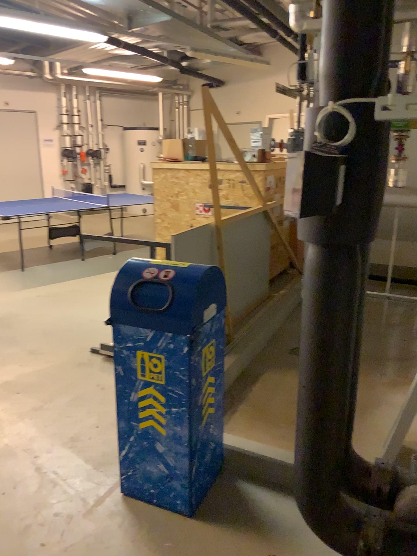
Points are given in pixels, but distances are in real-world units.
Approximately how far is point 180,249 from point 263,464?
1.66 metres

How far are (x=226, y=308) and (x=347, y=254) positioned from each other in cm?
299

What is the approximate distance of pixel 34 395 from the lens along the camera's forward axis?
2.93 metres

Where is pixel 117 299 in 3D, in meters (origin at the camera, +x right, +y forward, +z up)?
(-0.37, 1.87, -0.11)

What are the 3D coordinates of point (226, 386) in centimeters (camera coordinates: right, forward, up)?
(12, 307, -77)

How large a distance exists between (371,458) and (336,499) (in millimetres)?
731

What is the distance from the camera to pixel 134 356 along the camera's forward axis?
1890 millimetres

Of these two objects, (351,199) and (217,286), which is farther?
(217,286)

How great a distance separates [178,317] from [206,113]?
206 cm

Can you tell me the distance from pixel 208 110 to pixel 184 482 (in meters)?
2.48

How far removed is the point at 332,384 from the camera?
1366 millimetres

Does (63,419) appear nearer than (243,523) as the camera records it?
No

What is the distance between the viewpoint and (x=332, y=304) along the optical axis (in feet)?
4.23

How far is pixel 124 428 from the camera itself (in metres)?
2.03

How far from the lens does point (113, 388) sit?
2.91m

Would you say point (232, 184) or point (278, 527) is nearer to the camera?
point (278, 527)

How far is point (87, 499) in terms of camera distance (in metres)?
2.07

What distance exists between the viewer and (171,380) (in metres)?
1.84

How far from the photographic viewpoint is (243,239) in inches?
165

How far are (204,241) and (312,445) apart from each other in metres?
2.30

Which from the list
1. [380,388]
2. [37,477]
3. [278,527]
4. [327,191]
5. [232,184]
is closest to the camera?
[327,191]

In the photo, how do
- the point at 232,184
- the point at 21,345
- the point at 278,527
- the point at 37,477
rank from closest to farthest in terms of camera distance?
1. the point at 278,527
2. the point at 37,477
3. the point at 21,345
4. the point at 232,184

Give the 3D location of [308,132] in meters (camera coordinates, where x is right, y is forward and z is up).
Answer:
(0.25, 1.14, 0.35)
